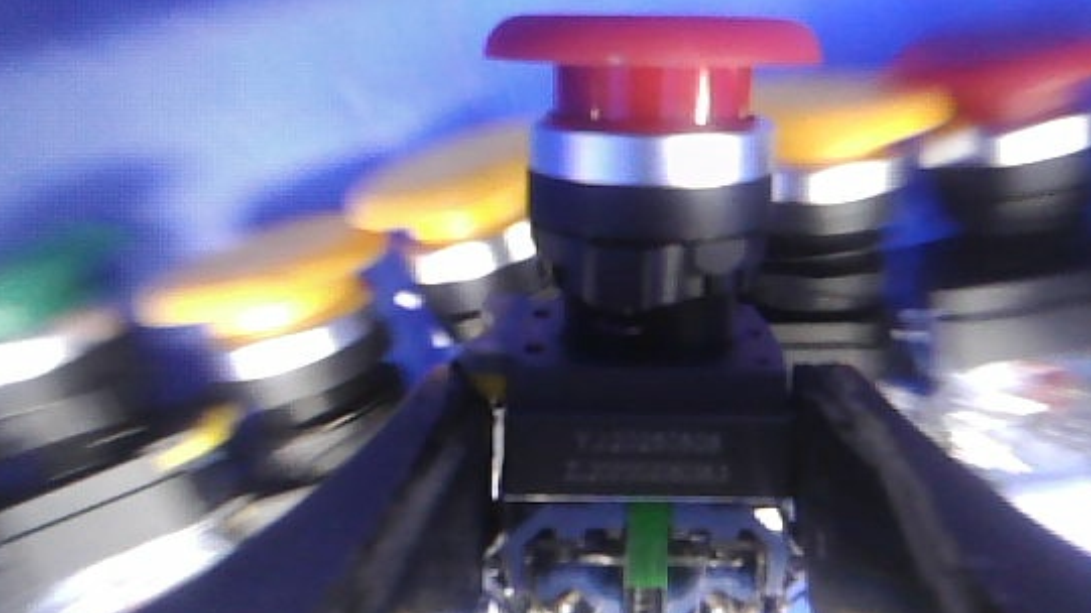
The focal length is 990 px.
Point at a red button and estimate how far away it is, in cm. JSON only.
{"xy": [638, 73], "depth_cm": 10.4}
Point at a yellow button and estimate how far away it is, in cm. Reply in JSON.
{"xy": [833, 117], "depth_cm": 18.4}
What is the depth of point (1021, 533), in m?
0.079
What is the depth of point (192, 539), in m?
0.190
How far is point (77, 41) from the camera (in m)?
0.200
